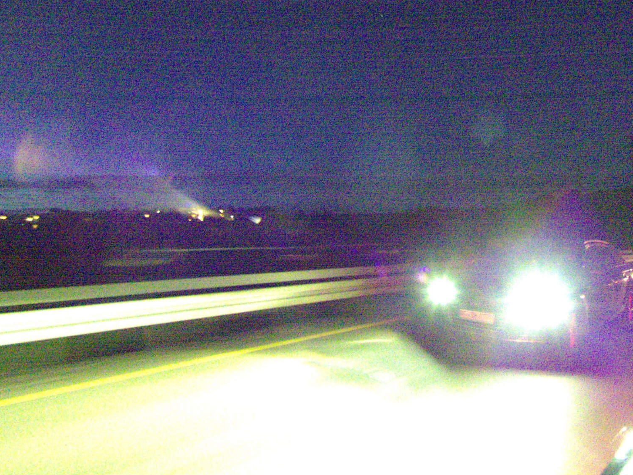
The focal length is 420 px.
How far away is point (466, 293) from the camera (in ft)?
19.9

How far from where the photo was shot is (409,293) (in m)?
10.2

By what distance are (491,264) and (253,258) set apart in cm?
1245

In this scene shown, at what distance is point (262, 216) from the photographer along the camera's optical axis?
2130 cm

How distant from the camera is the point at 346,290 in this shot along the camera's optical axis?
7.56 meters

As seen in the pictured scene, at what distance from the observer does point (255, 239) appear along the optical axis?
18.4 meters

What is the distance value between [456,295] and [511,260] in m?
1.70

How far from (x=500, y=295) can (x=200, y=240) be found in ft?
108

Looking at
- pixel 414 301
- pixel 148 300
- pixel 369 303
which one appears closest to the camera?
pixel 148 300

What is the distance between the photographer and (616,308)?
6.44 meters

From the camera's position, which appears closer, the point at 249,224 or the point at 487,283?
the point at 487,283

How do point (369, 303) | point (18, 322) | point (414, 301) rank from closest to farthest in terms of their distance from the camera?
point (414, 301), point (369, 303), point (18, 322)

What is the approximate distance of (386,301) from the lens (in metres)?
11.2

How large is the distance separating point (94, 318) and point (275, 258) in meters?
67.6

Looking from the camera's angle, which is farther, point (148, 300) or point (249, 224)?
point (249, 224)

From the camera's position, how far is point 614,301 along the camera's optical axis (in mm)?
6376

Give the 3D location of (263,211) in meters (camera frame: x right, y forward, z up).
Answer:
(-2.39, 18.63, 1.13)

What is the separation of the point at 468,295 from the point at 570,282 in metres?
1.26

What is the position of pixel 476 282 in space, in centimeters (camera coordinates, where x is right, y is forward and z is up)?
(226, 599, -60)

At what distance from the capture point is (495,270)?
643 centimetres

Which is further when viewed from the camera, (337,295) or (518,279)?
(337,295)

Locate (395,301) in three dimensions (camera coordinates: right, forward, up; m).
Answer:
(2.12, 11.34, -1.66)

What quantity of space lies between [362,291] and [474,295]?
224 cm
